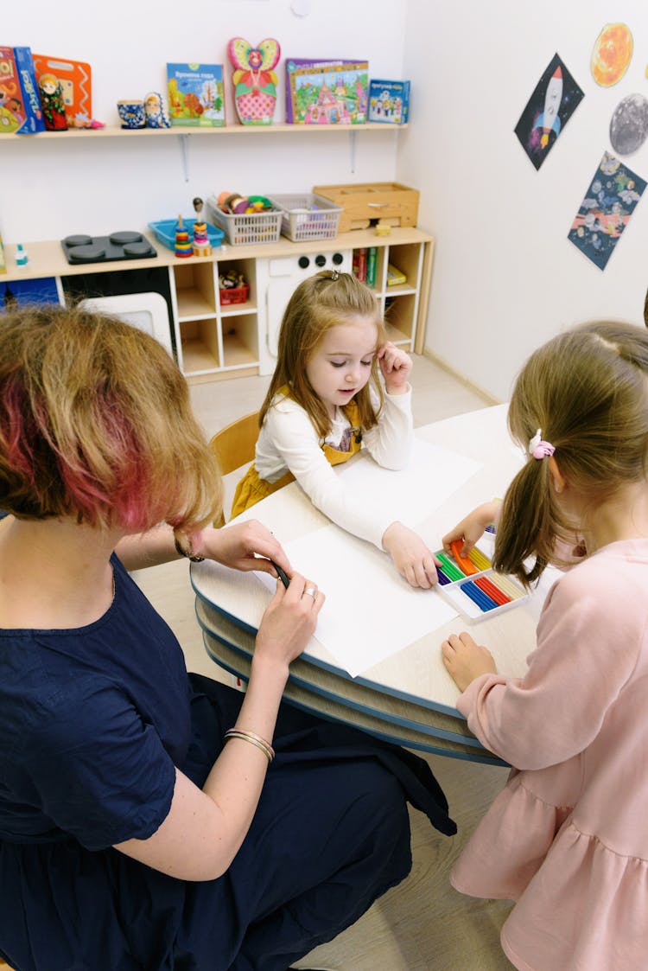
how far away is the plastic basket @ (246,226) from the toy on shelf @ (254,79)
(A) 101 cm
(B) 49 cm
(B)
What's the camera depth reading for the toy on shelf @ (254,79)?
(A) 294 cm
(B) 193 cm
(A)
camera to the blue tray distance pls
(A) 602 cm
(B) 301 cm
(B)
the plastic basket @ (246,226) further from lens than pixel (625,145)
(A) No
(B) Yes
(B)
Work out how far the board game box @ (326,92) is from the blue tray @ (170,232).
(A) 112 cm
(B) 74 cm
(B)
What depth does the camera see the wooden crate at?
(A) 560 cm
(B) 180 cm
(C) 318 cm
(C)
